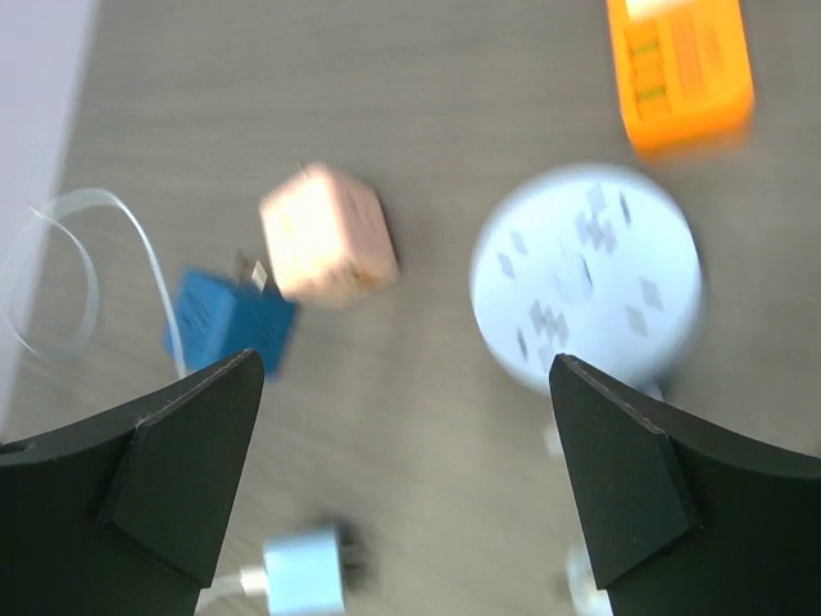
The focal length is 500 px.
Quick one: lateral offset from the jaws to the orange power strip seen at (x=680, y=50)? Right: 4.6 inches.
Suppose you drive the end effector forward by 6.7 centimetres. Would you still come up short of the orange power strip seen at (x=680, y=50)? Yes.
